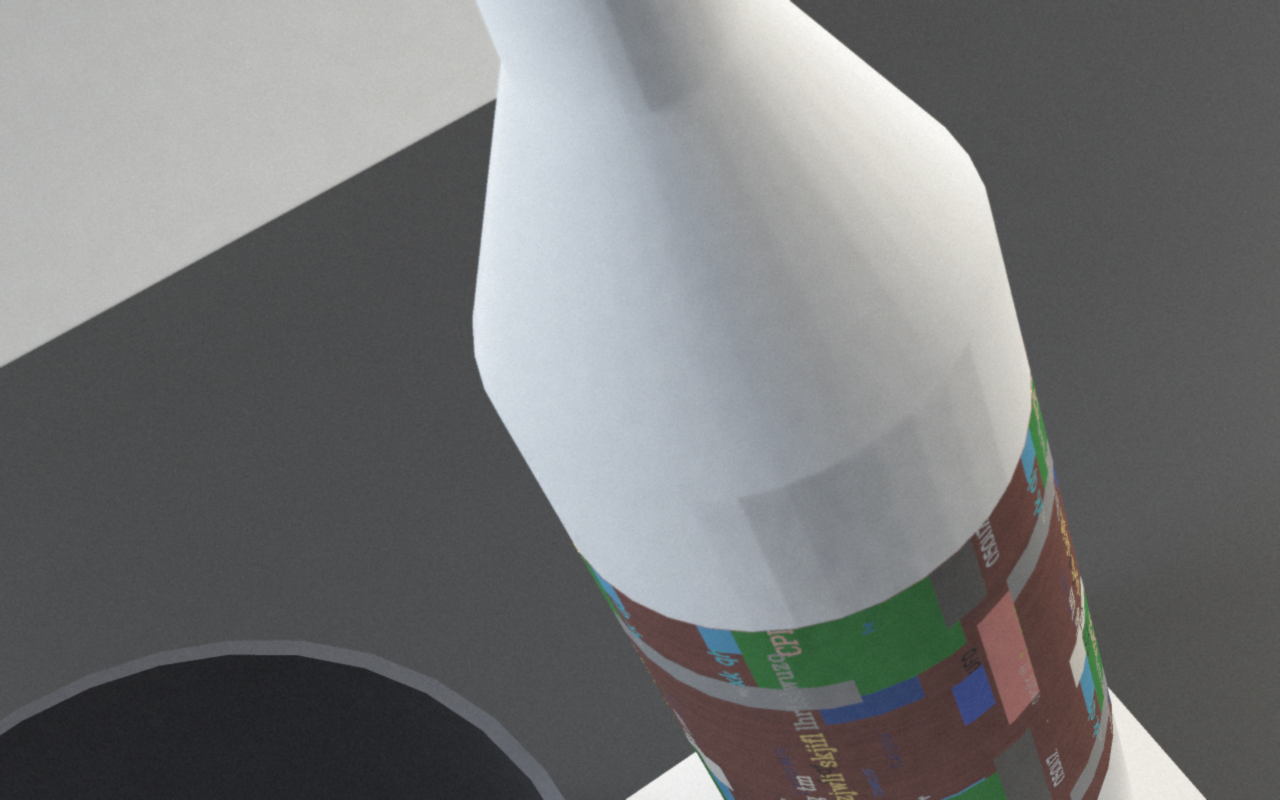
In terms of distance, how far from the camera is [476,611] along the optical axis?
0.526m

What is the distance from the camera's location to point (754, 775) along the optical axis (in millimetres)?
371

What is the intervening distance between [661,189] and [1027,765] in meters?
0.151

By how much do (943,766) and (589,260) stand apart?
0.126 meters

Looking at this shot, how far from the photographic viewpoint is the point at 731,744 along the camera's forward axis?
36.4cm

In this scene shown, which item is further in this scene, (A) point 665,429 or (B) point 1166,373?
(B) point 1166,373

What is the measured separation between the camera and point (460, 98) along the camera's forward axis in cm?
200.4

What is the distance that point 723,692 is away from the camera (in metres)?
0.345

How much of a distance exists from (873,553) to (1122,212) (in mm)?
253

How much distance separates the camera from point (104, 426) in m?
0.594

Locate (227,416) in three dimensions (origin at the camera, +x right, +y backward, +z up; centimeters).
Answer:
(-10.8, -58.4, -0.4)

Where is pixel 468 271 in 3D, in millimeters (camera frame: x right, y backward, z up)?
(-45, -589, 34)

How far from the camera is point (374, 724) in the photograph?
42.9cm

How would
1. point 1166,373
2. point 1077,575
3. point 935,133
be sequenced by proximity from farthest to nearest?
point 1166,373 > point 1077,575 > point 935,133

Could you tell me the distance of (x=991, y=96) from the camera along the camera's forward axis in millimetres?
573

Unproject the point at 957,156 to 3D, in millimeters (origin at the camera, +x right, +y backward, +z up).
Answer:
(44, -309, 34)

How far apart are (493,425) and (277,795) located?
0.128 m

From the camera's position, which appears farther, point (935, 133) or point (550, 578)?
point (550, 578)

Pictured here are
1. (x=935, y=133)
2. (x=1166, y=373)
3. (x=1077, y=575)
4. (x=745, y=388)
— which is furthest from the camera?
(x=1166, y=373)

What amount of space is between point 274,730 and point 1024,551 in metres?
0.170

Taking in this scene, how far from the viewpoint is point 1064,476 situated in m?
0.502

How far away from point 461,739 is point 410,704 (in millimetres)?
11
